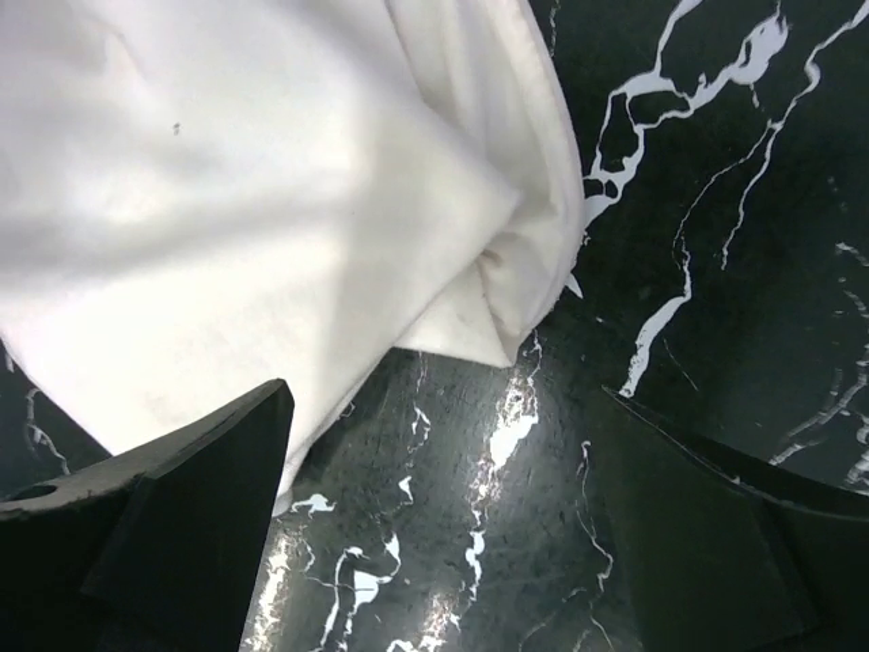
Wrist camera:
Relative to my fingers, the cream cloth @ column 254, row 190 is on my left.
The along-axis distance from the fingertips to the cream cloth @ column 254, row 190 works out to 3.0 inches.
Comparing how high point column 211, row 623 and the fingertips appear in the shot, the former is lower.
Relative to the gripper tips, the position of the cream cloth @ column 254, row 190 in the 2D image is higher.
